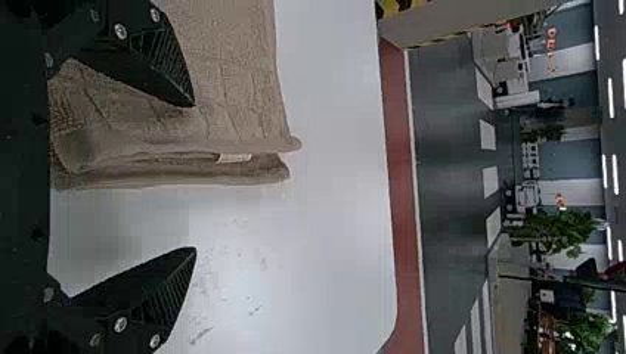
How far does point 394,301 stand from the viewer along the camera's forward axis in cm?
46.1

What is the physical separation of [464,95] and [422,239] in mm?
2889

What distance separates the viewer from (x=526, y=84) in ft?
25.268

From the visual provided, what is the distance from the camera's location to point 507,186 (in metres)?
8.321

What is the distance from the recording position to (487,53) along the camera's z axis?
19.494ft

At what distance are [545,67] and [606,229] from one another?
211.48 inches

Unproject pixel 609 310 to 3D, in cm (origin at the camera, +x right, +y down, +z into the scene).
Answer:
(856.9, 397.3, 938.5)

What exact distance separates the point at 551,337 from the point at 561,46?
8774 mm

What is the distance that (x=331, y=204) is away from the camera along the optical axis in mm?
344

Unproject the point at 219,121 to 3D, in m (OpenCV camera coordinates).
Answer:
(-0.070, -0.039, 0.229)

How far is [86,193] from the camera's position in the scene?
16.9 cm

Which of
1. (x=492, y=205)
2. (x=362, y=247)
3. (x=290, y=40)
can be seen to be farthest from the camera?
(x=492, y=205)

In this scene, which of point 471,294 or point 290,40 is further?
point 471,294

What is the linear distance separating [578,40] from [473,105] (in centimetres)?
766.8

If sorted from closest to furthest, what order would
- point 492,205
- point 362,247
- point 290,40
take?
point 290,40 < point 362,247 < point 492,205

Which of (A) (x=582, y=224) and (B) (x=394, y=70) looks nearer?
(B) (x=394, y=70)

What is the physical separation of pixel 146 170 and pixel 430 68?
12.527 feet

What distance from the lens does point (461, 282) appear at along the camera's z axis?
410.1 centimetres

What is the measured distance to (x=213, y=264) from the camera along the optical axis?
0.224 metres

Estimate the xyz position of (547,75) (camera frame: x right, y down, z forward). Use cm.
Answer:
(762.5, -332.3, 1056.3)

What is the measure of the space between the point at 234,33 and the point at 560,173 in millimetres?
13645

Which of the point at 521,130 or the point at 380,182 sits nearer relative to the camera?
the point at 380,182

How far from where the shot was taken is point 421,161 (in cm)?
314.9
